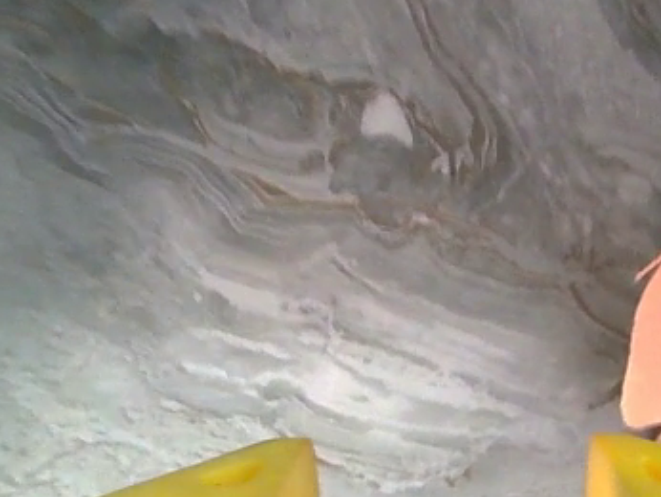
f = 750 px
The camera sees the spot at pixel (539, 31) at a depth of 30.2 cm.
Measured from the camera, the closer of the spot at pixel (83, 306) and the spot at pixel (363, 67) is the spot at pixel (83, 306).
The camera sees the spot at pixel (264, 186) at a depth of 23.8 cm.
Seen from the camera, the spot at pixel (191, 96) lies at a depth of 22.9 cm.
